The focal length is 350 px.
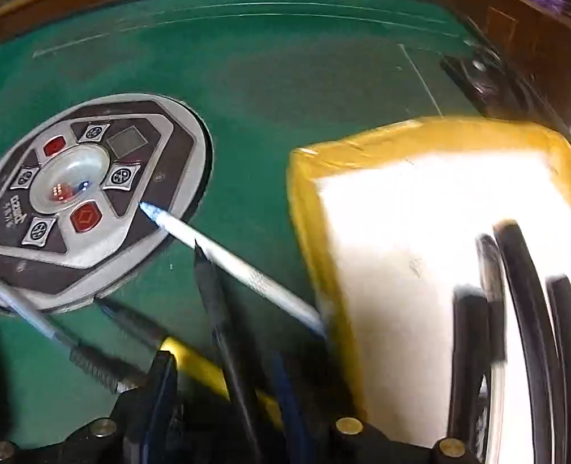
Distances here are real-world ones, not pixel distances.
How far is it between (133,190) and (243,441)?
0.474 ft

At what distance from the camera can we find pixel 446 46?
32.0cm

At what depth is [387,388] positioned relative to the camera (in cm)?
12.3

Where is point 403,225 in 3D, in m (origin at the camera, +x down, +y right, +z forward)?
(-0.004, 0.055, 0.155)

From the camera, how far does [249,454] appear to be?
11.3cm

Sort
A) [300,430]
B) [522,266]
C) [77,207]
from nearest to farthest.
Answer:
[300,430] < [522,266] < [77,207]

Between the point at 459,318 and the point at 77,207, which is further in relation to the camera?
the point at 77,207

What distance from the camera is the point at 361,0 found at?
0.38 m

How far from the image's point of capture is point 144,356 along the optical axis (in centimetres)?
13.2

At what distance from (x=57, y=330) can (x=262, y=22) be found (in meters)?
0.34

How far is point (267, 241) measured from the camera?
167 mm

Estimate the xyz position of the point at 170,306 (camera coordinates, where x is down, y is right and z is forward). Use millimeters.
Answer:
(33, -51, 147)

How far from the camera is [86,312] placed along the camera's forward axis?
0.14 metres

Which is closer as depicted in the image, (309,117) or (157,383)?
(157,383)

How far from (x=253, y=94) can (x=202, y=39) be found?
12.3cm

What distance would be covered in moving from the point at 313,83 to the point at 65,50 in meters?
0.32

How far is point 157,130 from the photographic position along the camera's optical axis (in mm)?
215

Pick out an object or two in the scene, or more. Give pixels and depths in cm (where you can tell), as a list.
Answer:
- clear pen [36,319]
- yellow-barrelled pen [200,364]: 13.1 cm
- white pen [228,265]: 15.7 cm
- yellow-rimmed white tray [443,251]: 15.2 cm
- black pen [223,319]: 13.5 cm
